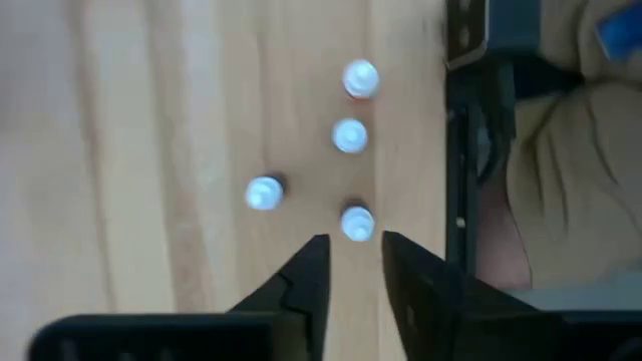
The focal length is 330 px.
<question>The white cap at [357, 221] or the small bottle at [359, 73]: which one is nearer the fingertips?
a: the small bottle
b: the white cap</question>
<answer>b</answer>
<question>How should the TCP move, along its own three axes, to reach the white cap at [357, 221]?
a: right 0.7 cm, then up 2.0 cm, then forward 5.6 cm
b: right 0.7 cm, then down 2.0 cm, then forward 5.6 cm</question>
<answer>b</answer>
